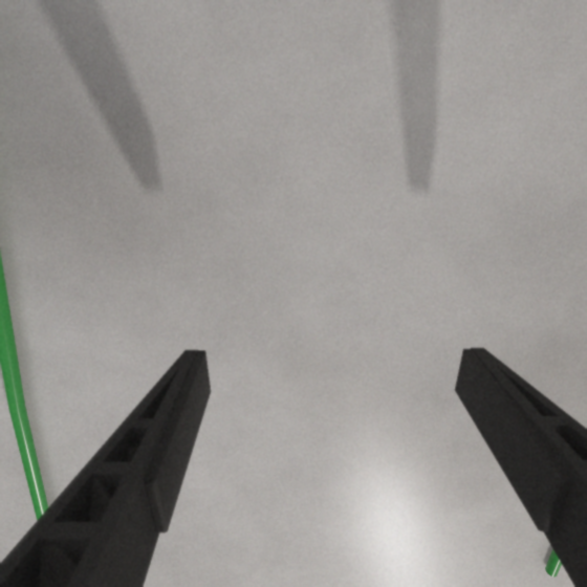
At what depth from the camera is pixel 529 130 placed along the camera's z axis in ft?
0.335

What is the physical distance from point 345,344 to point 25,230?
10.9 centimetres

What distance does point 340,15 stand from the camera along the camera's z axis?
0.092m

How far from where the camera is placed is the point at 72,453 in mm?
156

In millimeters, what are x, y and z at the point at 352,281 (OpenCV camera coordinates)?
(19, -4, 122)

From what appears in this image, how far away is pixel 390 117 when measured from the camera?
10.1cm

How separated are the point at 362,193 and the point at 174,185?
0.180 ft

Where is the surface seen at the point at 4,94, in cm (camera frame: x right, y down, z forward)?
(-7.7, -5.3, 10.0)

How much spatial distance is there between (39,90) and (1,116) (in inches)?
0.54

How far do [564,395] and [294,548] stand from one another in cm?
13.9

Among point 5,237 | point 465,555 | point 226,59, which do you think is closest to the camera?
point 226,59

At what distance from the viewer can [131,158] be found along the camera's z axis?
4.18 inches

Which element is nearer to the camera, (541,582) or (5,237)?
(5,237)

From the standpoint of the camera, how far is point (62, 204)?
0.112 meters

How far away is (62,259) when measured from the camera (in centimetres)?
11.9

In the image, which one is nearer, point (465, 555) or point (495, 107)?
point (495, 107)

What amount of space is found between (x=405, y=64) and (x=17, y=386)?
16.4 centimetres

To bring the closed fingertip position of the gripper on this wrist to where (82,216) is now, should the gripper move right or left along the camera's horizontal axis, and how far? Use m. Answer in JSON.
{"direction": "left", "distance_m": 0.075}

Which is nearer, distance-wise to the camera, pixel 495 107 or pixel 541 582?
pixel 495 107

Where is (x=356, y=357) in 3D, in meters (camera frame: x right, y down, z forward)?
(0.023, 0.023, 0.134)

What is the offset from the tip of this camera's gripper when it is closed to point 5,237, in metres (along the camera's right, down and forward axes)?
(-0.100, -0.038, 0.014)

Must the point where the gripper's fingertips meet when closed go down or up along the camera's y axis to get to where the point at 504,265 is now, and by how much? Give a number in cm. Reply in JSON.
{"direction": "up", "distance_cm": 3.0}

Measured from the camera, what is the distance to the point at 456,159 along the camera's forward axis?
0.105 metres

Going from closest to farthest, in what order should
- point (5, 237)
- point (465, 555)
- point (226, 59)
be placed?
point (226, 59), point (5, 237), point (465, 555)

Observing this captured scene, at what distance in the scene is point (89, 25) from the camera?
0.093 meters

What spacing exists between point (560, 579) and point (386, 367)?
16.5 centimetres

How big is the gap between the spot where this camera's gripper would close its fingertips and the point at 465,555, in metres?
0.152
